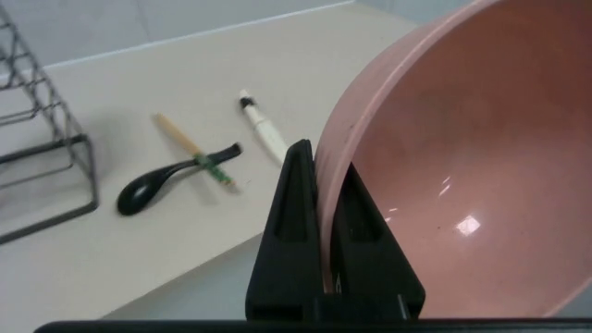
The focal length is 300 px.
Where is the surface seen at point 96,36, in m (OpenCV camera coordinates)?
(-0.427, -0.281, 0.636)

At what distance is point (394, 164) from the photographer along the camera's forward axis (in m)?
0.15

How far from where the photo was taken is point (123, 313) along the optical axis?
271 mm

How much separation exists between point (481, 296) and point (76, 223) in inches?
15.13

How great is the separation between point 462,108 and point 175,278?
0.27 metres

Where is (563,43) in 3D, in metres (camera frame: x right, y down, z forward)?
(0.105, -0.048, 0.117)

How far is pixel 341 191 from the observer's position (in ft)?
0.30

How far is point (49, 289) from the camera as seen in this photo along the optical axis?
0.28 metres

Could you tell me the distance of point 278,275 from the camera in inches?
2.63

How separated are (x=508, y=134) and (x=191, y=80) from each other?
0.57 m

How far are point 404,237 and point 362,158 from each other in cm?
5.2

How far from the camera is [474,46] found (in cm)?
12.0

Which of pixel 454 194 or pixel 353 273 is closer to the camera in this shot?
pixel 353 273

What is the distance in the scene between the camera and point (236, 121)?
0.48 metres

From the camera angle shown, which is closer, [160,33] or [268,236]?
[268,236]

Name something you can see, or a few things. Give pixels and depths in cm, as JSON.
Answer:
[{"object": "pink bowl", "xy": [462, 176], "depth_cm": 15.7}, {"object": "black spoon", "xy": [142, 191], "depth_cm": 34.2}]

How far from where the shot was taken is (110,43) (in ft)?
2.16

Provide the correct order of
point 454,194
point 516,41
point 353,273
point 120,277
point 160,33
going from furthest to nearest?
point 160,33 → point 120,277 → point 454,194 → point 516,41 → point 353,273
